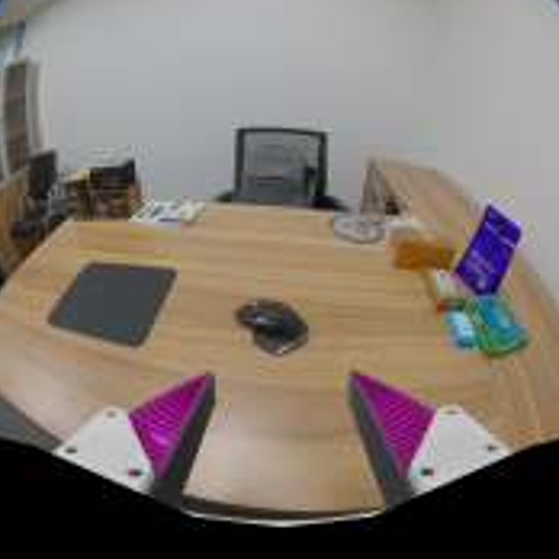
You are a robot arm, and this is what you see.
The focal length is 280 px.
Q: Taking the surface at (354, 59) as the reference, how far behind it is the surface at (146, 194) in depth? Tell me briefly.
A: Around 68.7 centimetres deeper.
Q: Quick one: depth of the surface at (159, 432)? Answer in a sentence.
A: I'd say 9.5 centimetres.
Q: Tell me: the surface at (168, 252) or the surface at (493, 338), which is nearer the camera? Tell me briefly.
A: the surface at (493, 338)
